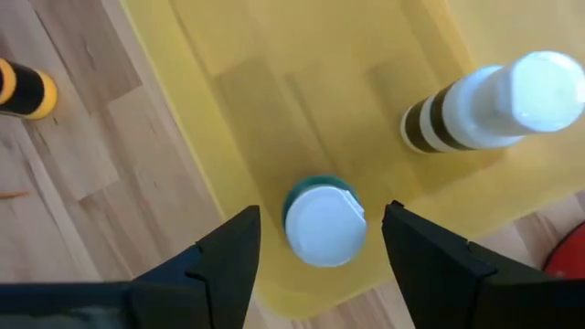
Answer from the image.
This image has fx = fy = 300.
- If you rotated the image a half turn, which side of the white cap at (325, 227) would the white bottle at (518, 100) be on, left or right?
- Left
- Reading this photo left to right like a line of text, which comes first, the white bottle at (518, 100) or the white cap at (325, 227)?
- The white cap
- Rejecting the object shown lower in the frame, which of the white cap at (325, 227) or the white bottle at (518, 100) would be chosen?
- The white bottle
